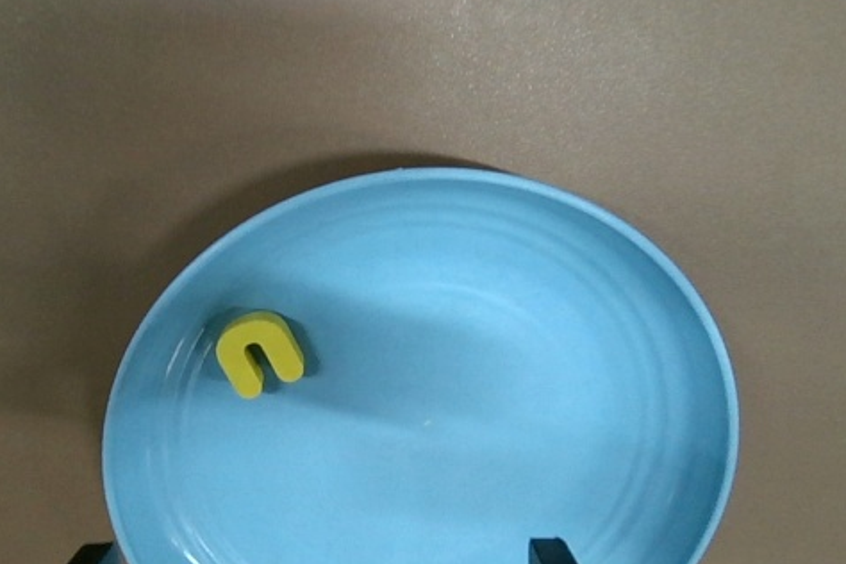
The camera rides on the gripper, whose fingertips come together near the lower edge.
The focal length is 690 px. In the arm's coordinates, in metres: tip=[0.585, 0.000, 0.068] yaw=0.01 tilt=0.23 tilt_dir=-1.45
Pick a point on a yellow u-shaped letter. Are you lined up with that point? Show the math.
Yellow u-shaped letter: at (266, 331)
Going straight down, the gripper lands at: (330, 409)
Offset right in the image ≈ -0.019 m
Offset up in the image ≈ 0.031 m
Image right, in the arm's axes = (cos(yaw), sin(yaw)) = (cos(0.01), sin(0.01)) = (1.000, 0.010)
Image up, in the arm's axes = (-sin(yaw), cos(yaw)) = (-0.010, 1.000)
Move = offset right × image right + offset up × image up = -0.019 × (1.000, 0.010) + 0.031 × (-0.010, 1.000) = (-0.019, 0.031) m
New position = tip + move = (0.585, 0.000) + (-0.019, 0.031) = (0.566, 0.031) m
Distance to move = √((-0.019)² + 0.031²) = 0.036 m
Lined up (within 0.02 m)? 0.036 ≥ 0.02, so no
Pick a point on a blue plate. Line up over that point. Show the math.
Blue plate: at (516, 379)
Going straight down, the gripper lands at: (330, 409)
Offset right in the image ≈ 0.061 m
Offset up in the image ≈ 0.009 m
Image right, in the arm's axes = (cos(yaw), sin(yaw)) = (cos(0.01), sin(0.01)) = (1.000, 0.010)
Image up, in the arm's axes = (-sin(yaw), cos(yaw)) = (-0.010, 1.000)
Move = offset right × image right + offset up × image up = 0.061 × (1.000, 0.010) + 0.009 × (-0.010, 1.000) = (0.061, 0.010) m
New position = tip + move = (0.585, 0.000) + (0.061, 0.010) = (0.646, 0.010) m
Distance to move = √(0.061² + 0.010²) = 0.062 m
Lined up already (within 0.02 m)? 0.062 ≥ 0.02, so no
